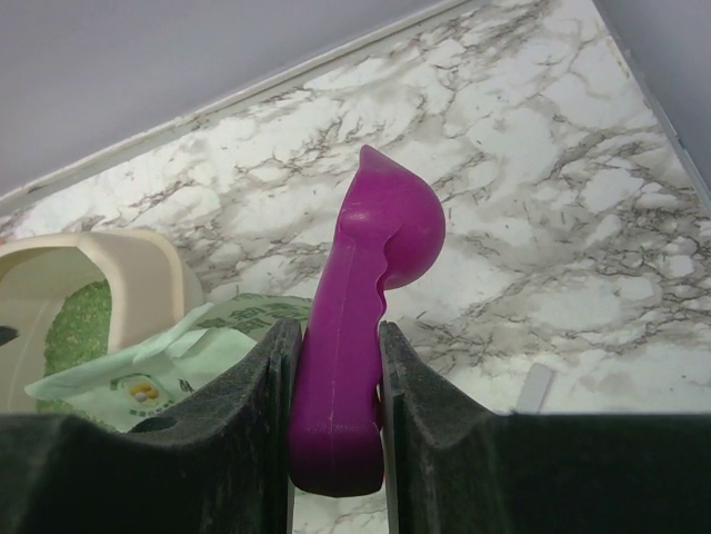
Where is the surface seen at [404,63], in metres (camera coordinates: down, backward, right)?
(-0.248, -0.588, 0.060)

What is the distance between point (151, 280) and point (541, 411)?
1.296 feet

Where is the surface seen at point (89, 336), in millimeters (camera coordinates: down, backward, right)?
(87, -603, -334)

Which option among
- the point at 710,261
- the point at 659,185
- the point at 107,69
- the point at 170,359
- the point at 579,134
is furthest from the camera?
the point at 107,69

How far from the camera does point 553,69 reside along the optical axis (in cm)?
53.1

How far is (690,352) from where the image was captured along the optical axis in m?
0.426

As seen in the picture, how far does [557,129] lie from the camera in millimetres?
513

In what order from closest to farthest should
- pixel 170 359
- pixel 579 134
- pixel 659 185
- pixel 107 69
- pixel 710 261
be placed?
pixel 170 359 < pixel 710 261 < pixel 659 185 < pixel 579 134 < pixel 107 69

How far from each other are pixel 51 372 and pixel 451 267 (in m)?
0.516

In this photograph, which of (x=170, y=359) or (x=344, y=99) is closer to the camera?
(x=170, y=359)

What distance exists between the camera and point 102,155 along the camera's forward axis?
0.694m

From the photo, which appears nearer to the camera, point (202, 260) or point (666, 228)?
point (666, 228)

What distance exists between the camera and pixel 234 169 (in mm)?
619

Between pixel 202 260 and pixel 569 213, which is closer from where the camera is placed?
pixel 569 213

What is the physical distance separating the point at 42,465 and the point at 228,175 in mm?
619

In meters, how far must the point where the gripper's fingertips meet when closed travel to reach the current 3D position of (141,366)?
0.234

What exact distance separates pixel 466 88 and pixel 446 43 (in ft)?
0.226

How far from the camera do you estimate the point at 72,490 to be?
1.40 inches

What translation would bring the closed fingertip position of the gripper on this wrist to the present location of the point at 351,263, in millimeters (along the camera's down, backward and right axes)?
(-21, -21, 3)

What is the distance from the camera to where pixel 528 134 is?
20.49 inches

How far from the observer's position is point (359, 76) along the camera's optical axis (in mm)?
602

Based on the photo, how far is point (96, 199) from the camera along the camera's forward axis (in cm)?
67.6

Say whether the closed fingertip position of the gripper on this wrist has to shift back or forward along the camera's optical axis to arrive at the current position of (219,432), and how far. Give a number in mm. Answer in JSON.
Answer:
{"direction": "back", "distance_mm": 85}

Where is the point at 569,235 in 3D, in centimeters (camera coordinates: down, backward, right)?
(-3.2, -48.2, 21.5)

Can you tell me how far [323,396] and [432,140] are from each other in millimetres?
480

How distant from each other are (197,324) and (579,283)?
36.0cm

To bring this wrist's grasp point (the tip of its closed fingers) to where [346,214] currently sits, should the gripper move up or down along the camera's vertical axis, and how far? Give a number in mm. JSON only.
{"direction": "up", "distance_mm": 42}
